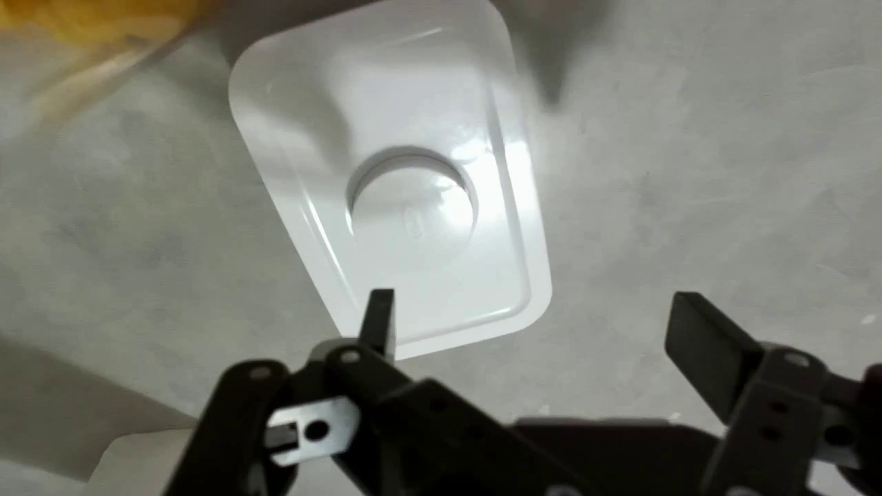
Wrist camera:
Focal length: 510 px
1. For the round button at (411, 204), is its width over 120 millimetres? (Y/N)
N.
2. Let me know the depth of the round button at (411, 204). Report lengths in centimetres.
20.2
